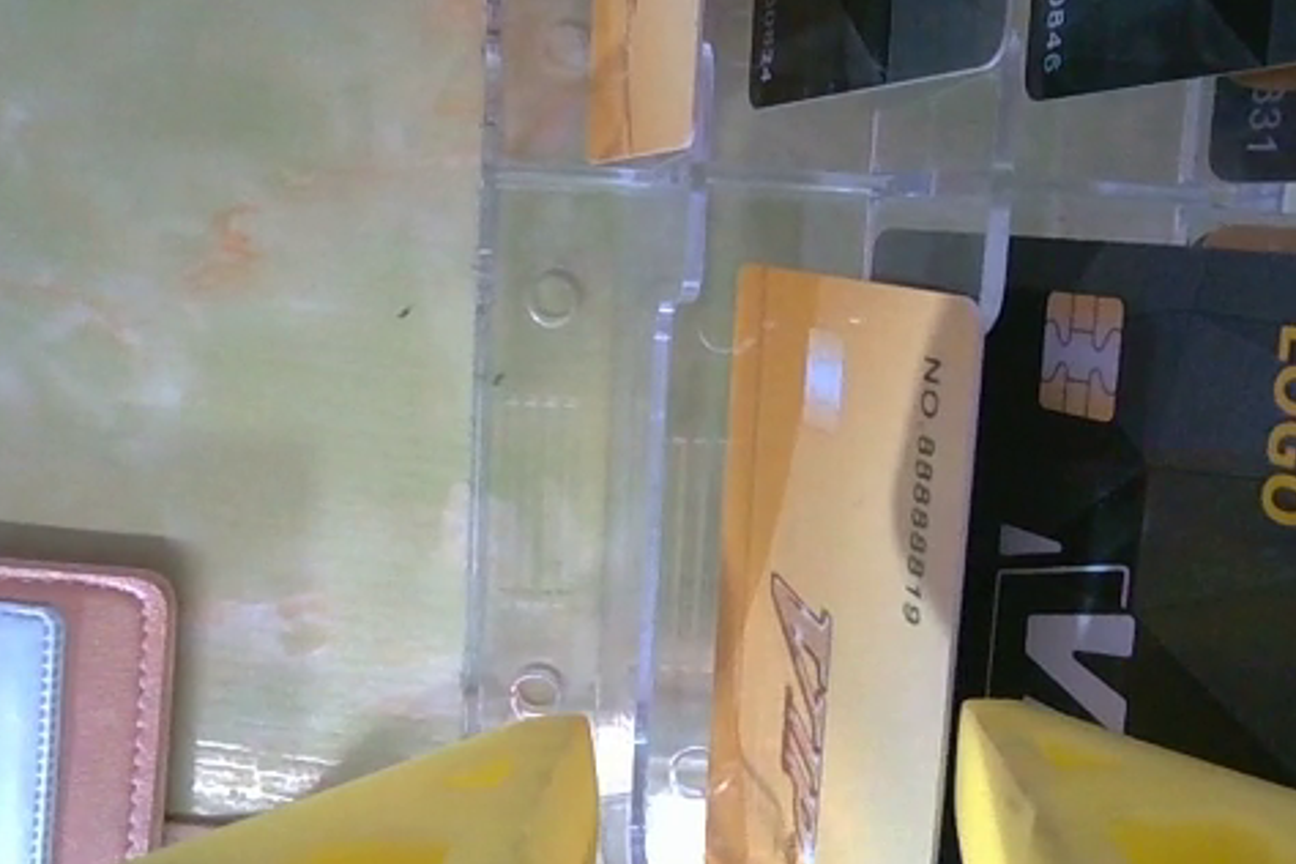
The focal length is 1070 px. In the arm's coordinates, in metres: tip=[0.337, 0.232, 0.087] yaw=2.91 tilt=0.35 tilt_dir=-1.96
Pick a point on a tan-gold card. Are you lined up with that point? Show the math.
Tan-gold card: at (832, 586)
Where the gripper would land: (758, 628)
Offset right in the picture: about 0.007 m
Offset up in the picture: about 0.009 m
Picture right, in the arm's axes = (cos(yaw), sin(yaw)) = (cos(2.91), sin(2.91)) = (-0.973, 0.230)
Picture up, in the arm's axes = (-sin(yaw), cos(yaw)) = (-0.230, -0.973)
Move = offset right * picture right + offset up * picture up = 0.007 * (-0.973, 0.230) + 0.009 * (-0.230, -0.973) = (-0.009, -0.007) m
Target = tip + move = (0.337, 0.232) + (-0.009, -0.007) = (0.328, 0.225) m
Distance to move = sqrt((-0.009)^2 + (-0.007)^2) = 0.011 m
Lined up (within 0.02 m)? 0.011 < 0.02, so yes
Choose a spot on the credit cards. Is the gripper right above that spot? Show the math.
Credit cards: at (1188, 504)
Where the gripper would land: (758, 628)
Offset right in the picture: about 0.034 m
Offset up in the picture: about 0.022 m
Picture right, in the arm's axes = (cos(yaw), sin(yaw)) = (cos(2.91), sin(2.91)) = (-0.973, 0.230)
Picture up, in the arm's axes = (-sin(yaw), cos(yaw)) = (-0.230, -0.973)
Move = offset right * picture right + offset up * picture up = 0.034 * (-0.973, 0.230) + 0.022 * (-0.230, -0.973) = (-0.038, -0.014) m
Target = tip + move = (0.337, 0.232) + (-0.038, -0.014) = (0.299, 0.218) m
Distance to move = sqrt((-0.038)^2 + (-0.014)^2) = 0.040 m
Lined up (within 0.02 m)? 0.040 >= 0.02, so no
